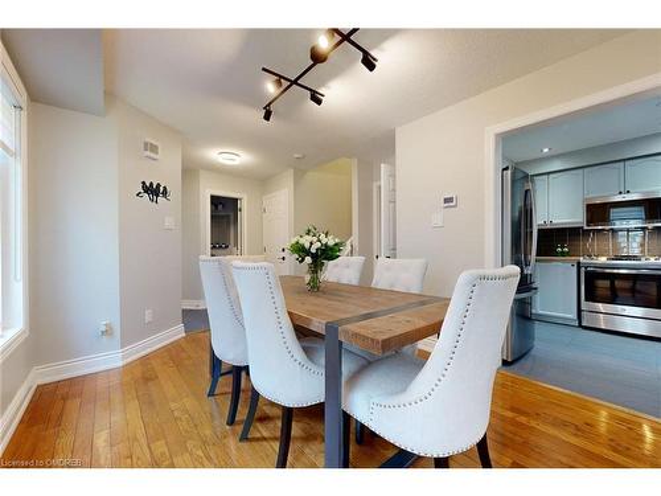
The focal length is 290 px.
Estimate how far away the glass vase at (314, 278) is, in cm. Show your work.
Edges: (316, 262), (314, 292)
Real span ≈ 20.7 cm
Span in pixels = sqrt((316 - 314)^2 + (292 - 262)^2) = 30 px
Depth = focal length * real span / span in pixels = 290 * 20.7 / 30 = 200.1 cm
